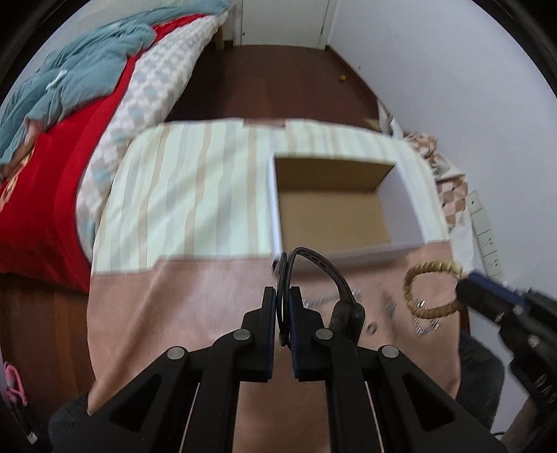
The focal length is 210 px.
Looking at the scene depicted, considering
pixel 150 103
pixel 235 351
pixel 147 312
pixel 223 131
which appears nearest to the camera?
pixel 235 351

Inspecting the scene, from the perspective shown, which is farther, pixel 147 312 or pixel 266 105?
pixel 266 105

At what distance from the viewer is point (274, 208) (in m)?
0.208

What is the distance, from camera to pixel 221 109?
3.215ft

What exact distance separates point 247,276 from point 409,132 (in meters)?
1.016

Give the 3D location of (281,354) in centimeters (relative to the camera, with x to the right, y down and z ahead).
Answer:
(0.1, 13.2, 21.2)

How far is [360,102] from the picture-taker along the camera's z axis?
1168mm

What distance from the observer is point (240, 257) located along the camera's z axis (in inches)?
9.77

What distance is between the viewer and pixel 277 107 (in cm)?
102.9

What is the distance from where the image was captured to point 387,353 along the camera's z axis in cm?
6.2

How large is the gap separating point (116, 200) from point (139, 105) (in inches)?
9.94

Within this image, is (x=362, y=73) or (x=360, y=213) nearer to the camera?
(x=360, y=213)

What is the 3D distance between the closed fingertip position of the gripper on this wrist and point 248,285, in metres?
0.115

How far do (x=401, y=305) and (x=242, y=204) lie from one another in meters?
0.253

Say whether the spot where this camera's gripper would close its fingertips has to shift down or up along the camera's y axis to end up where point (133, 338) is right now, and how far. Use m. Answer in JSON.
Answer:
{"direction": "down", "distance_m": 0.082}

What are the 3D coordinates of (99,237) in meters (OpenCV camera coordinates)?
(-0.264, 0.002, 0.228)

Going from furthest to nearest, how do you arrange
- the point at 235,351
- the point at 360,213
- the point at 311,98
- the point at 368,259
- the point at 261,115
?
the point at 311,98 > the point at 261,115 > the point at 360,213 > the point at 368,259 > the point at 235,351

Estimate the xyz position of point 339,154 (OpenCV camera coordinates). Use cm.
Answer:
(10.0, -13.6, 32.9)

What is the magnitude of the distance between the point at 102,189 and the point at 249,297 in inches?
11.35

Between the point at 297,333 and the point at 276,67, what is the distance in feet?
5.745

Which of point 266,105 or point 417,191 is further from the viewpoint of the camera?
point 266,105

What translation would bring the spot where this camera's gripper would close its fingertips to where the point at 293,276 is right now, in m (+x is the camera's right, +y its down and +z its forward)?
(0.016, 0.013, 0.116)

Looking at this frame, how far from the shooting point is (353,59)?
1.210m

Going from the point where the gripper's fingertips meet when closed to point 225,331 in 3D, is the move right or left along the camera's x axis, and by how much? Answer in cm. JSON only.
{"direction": "left", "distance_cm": 6.0}

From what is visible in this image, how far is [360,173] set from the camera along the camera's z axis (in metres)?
0.266

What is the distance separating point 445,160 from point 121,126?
1048 millimetres

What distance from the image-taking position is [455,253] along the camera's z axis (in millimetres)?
578
